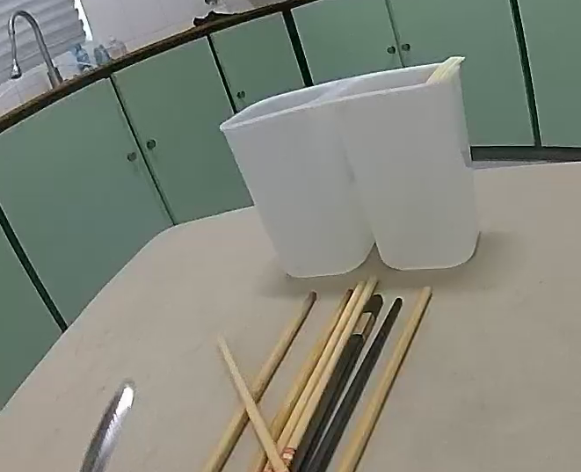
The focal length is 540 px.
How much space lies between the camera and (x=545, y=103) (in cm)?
165.2

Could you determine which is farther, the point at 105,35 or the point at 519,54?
the point at 105,35

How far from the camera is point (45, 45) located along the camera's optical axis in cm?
183.0

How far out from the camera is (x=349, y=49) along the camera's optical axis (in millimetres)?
2057

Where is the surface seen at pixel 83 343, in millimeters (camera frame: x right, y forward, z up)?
(-180, 435, -82)

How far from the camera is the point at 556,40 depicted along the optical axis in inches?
59.63

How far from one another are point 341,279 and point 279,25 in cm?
198.6

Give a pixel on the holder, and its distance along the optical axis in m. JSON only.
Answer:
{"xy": [366, 177], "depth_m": 0.328}

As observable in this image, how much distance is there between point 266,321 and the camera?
1.153ft

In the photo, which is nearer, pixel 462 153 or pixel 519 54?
pixel 462 153

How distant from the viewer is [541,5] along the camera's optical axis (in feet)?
4.890

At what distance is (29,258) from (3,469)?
126.5cm

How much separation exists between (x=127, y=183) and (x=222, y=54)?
0.622 metres

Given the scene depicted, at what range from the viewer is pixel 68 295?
1532 mm

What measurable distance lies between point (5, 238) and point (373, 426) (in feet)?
4.736

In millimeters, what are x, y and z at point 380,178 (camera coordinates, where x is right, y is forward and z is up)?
(53, 323, 35)

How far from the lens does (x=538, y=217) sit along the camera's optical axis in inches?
14.10

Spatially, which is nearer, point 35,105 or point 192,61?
point 35,105

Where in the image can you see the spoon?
[98, 454]
